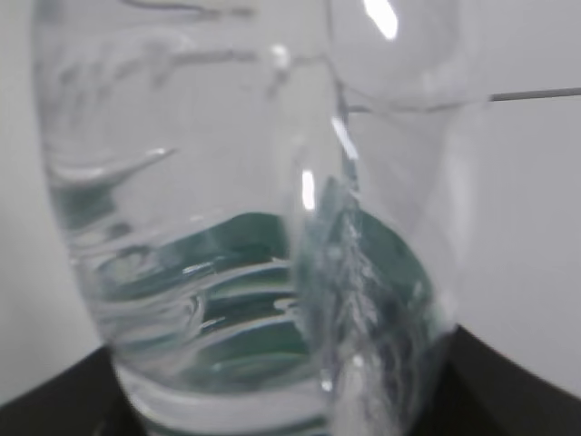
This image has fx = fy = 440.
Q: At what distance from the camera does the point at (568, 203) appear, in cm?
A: ~25.4 cm
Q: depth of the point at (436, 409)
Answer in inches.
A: ~2.9 in
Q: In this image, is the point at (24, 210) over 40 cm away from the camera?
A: No
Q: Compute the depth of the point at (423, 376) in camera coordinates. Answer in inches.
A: ~3.2 in
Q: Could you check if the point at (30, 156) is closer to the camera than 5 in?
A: No
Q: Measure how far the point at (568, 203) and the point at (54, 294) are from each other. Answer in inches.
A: ~11.1 in
